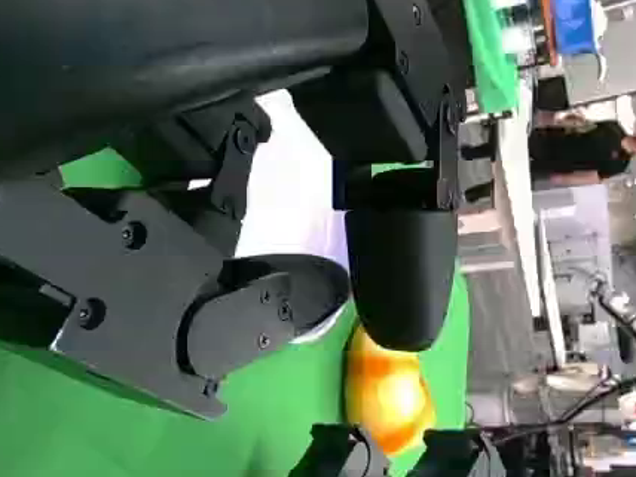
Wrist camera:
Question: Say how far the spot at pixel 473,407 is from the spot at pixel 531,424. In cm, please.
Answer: 27

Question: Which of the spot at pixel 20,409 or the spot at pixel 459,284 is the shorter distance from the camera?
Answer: spot at pixel 20,409

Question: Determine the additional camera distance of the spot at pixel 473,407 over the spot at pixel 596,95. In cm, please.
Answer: 139

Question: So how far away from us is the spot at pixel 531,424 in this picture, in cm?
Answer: 259

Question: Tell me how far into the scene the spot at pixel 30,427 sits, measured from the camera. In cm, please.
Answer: 18

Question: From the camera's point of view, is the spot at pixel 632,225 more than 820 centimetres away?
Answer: nope

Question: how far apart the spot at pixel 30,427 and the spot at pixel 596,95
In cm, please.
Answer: 140

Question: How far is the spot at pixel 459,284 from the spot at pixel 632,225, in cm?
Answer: 489

